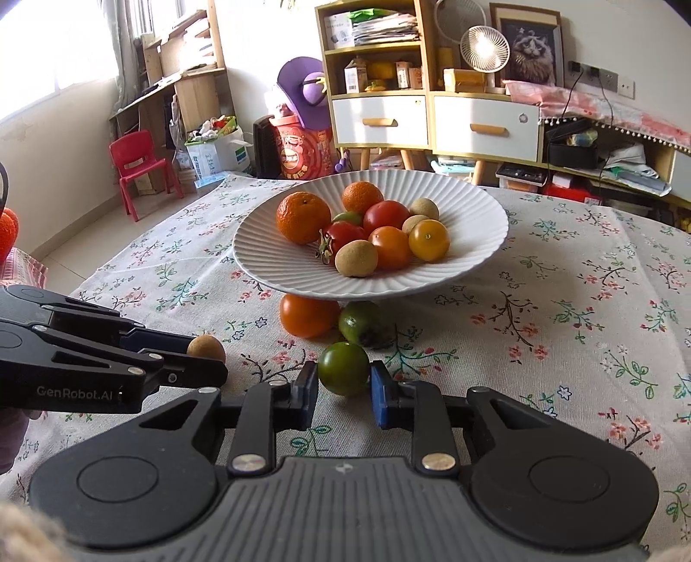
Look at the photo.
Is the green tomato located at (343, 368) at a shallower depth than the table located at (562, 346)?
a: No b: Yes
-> b
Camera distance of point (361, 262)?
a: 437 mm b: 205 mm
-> b
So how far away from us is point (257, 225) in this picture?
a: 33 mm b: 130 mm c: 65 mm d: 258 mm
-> d
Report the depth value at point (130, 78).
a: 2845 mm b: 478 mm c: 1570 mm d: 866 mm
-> c
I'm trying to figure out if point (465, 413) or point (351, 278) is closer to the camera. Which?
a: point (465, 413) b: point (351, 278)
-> a
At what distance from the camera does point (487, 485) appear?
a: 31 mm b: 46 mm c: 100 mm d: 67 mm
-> b
